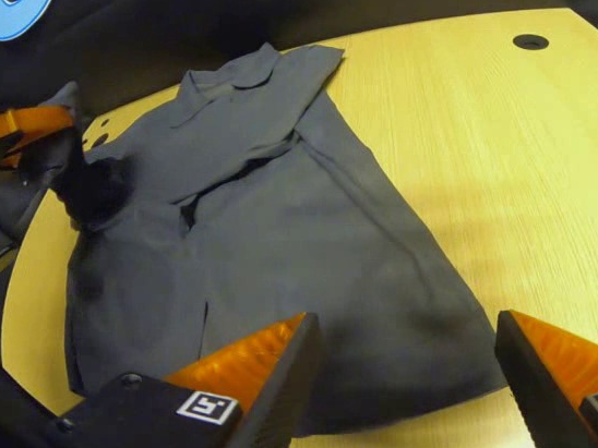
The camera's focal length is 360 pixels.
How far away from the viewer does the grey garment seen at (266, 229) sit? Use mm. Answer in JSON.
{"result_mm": 343}
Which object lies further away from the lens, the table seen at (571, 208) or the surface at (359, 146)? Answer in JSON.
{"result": "surface at (359, 146)"}
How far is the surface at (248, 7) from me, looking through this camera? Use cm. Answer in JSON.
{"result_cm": 46.3}
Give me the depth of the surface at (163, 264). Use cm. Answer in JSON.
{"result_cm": 36.8}
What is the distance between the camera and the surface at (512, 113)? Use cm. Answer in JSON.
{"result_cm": 30.6}
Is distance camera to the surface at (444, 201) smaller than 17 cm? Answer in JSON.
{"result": false}
